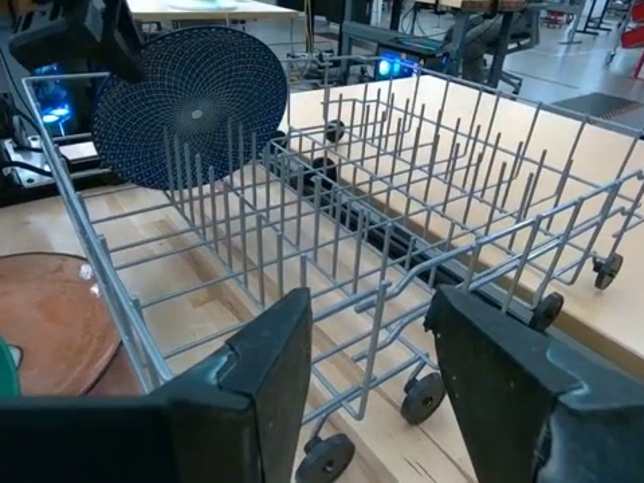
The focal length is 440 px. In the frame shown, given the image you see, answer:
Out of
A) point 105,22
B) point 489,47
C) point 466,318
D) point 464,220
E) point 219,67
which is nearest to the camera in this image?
point 466,318

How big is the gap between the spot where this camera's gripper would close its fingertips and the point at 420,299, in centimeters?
36.7

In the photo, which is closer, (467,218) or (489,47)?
(467,218)

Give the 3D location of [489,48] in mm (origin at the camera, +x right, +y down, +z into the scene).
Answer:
(1308, -1505, 3347)

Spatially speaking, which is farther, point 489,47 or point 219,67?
point 489,47

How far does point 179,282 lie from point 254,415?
1.426 ft

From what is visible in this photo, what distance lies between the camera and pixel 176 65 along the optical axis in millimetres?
424

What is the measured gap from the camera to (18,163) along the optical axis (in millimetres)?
581

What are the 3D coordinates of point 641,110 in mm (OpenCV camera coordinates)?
(3045, -1243, 4020)

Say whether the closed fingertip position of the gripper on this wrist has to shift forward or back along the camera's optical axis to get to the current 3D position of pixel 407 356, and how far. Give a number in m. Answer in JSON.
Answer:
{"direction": "forward", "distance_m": 0.289}

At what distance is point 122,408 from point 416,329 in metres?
0.414

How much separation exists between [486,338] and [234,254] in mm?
460

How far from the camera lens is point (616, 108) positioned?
13.283 ft

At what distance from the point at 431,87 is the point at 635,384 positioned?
51.27 inches

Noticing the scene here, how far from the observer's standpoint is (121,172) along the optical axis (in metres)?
0.465

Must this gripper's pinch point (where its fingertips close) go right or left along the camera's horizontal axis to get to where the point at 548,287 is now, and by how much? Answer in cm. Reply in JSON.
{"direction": "right", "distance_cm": 24.5}

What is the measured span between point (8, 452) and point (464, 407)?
7.8cm

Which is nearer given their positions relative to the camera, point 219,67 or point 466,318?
point 466,318

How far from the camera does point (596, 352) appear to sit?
0.435 metres

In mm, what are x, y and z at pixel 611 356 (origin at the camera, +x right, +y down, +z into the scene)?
(290, 115, 426)

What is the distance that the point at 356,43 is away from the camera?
3999 mm

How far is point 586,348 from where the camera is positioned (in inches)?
17.35

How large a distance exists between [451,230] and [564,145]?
1.677 ft

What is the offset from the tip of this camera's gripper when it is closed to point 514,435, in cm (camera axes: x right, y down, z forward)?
(1.8, 1.4, -3.9)

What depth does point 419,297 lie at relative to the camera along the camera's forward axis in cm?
46.5

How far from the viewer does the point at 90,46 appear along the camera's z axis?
0.291 meters

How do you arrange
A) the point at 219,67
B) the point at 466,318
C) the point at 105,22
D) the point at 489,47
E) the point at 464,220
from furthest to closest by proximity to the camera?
the point at 489,47
the point at 464,220
the point at 219,67
the point at 105,22
the point at 466,318
